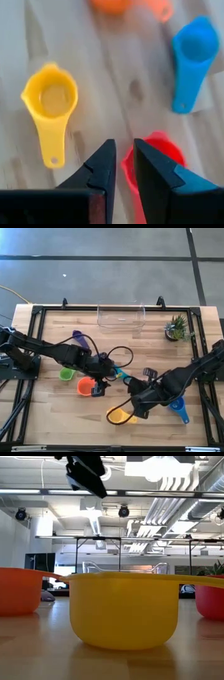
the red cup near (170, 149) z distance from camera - 10.4 in
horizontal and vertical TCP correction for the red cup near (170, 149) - right: 2.8 in and down: 3.2 in
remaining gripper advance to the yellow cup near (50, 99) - 7.8 in
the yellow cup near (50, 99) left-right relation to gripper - left
